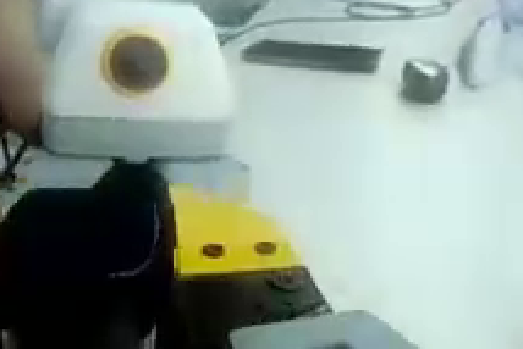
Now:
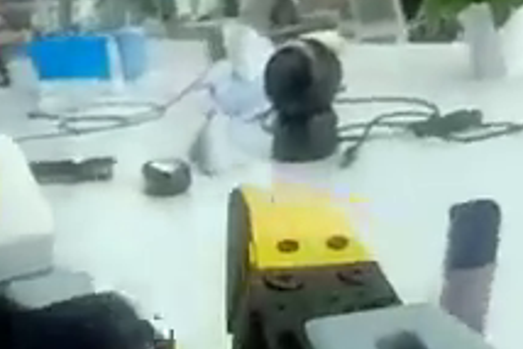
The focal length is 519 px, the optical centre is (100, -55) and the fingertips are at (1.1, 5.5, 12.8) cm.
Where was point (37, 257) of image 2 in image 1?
[207, 141]
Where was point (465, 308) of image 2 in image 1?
out of view
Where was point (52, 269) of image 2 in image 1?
[220, 157]
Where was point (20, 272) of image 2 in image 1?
[186, 153]
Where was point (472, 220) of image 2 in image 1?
out of view
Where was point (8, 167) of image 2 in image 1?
[193, 41]
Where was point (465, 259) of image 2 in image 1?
out of view
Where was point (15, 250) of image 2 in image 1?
[185, 129]
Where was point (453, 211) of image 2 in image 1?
out of view
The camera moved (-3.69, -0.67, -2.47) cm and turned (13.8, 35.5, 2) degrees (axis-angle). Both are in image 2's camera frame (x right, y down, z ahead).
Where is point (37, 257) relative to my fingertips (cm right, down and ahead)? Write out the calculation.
Match in image 1: (207, 141)
Lens distortion: too large to triangulate
Estimated depth ≈ 19.0 cm
Right of the camera ≈ -2.7 cm
Down from the camera ≈ 13.3 cm
From the fingertips = (right, down, depth) - fingertips = (-2.7, 13.3, 19.0) - (1.1, 5.5, 12.8) = (-3.8, 7.8, 6.2) cm
If I closed now, would that point be between the fingertips? no
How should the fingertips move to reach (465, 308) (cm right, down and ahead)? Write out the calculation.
Match in image 1: out of view, so can't triangulate
Estimated depth ≈ 14.0 cm
Right of the camera ≈ 15.9 cm
Down from the camera ≈ 15.9 cm
From the fingertips = (right, down, depth) - fingertips = (15.9, 15.9, 14.0) - (1.1, 5.5, 12.8) = (14.8, 10.4, 1.2) cm
If I closed now, would that point be between the fingertips? no
